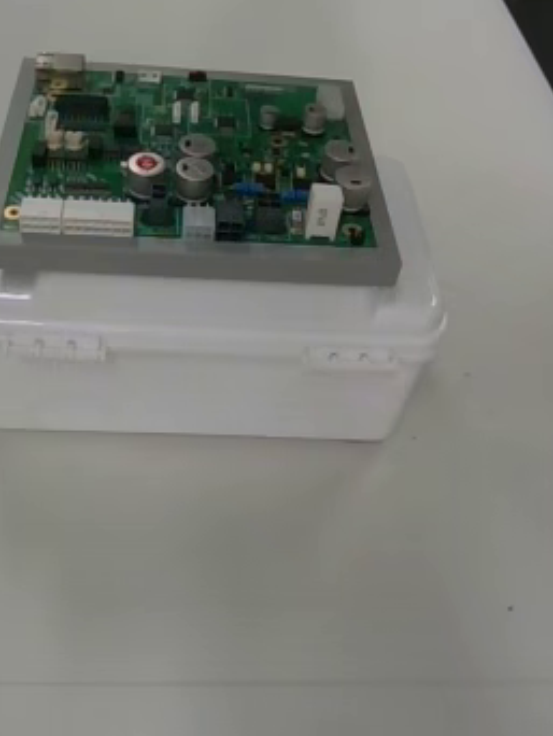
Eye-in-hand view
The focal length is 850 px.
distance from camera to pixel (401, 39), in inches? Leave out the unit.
33.2
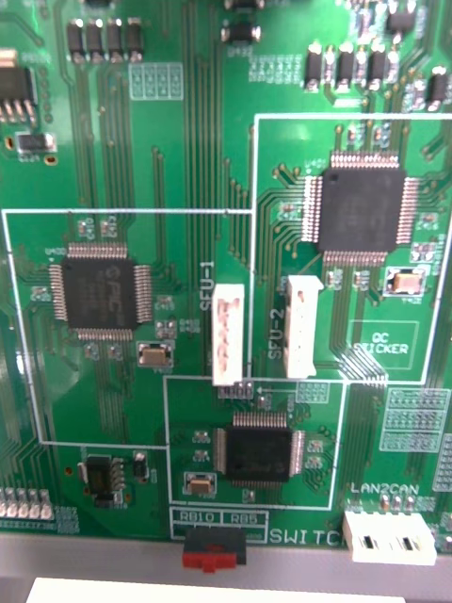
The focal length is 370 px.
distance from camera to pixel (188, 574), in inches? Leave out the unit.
2.6
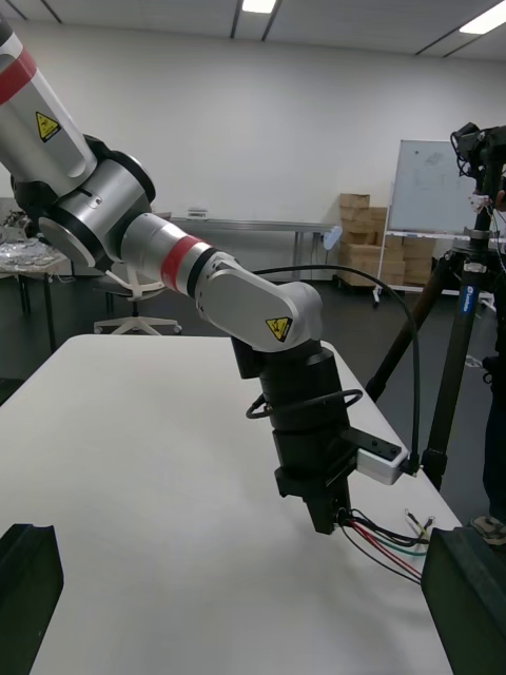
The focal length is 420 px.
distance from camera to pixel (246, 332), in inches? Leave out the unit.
16.7
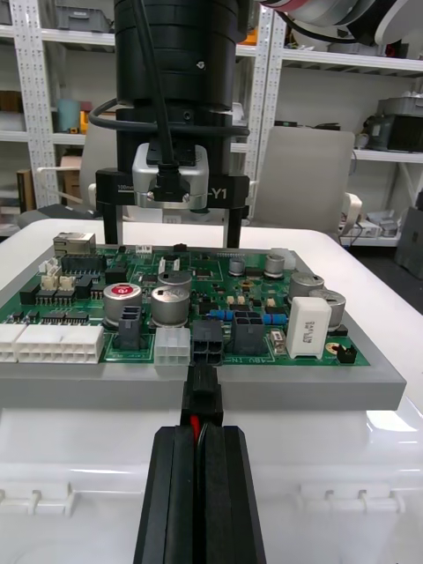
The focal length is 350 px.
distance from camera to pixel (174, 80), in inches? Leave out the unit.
8.5
